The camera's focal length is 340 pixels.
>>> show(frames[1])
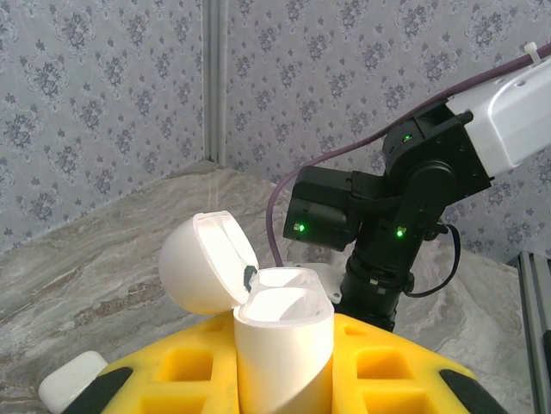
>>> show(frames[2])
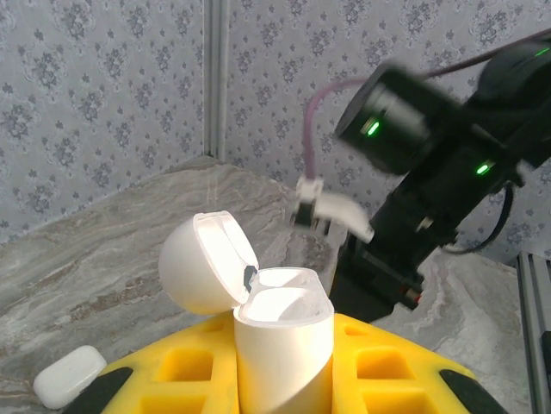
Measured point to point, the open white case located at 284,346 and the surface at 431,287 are 21.4 in apart.
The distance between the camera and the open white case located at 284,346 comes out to 2.3 in.
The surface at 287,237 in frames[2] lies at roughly 23.6 in from the camera.
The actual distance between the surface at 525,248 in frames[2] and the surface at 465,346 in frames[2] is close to 13.1 in.
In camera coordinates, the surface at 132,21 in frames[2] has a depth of 23.3 in.
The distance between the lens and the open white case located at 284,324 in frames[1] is 2.4 in.
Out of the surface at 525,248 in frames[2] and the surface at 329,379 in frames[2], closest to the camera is the surface at 329,379 in frames[2].
